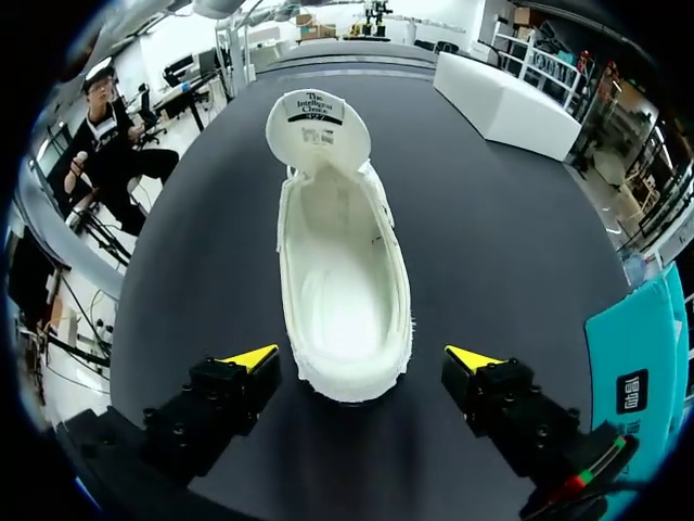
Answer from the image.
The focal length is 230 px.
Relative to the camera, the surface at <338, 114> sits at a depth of 11.0cm.
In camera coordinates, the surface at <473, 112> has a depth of 40.0cm.
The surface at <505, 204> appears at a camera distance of 29.1cm.
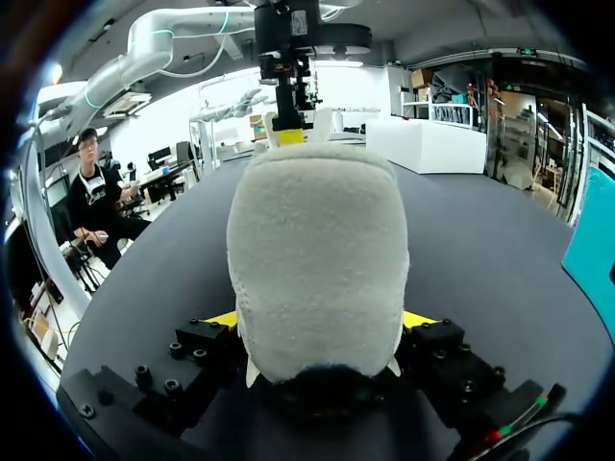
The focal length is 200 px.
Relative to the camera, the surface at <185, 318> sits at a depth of 14.2cm.
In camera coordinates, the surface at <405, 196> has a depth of 33.8cm.
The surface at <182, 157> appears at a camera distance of 173.3cm.
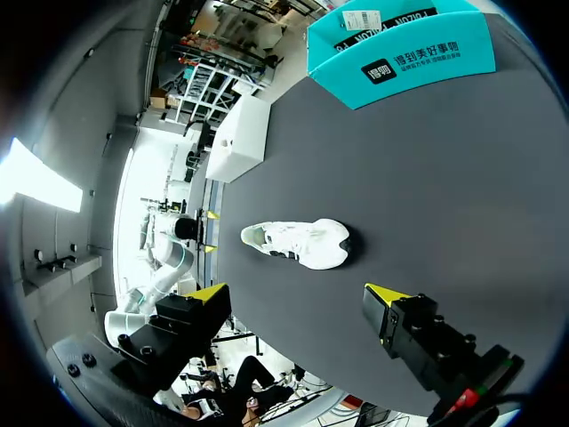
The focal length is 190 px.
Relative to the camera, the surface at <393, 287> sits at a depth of 28.5cm.
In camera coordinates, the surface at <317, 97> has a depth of 50.3cm.
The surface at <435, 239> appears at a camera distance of 24.1cm.
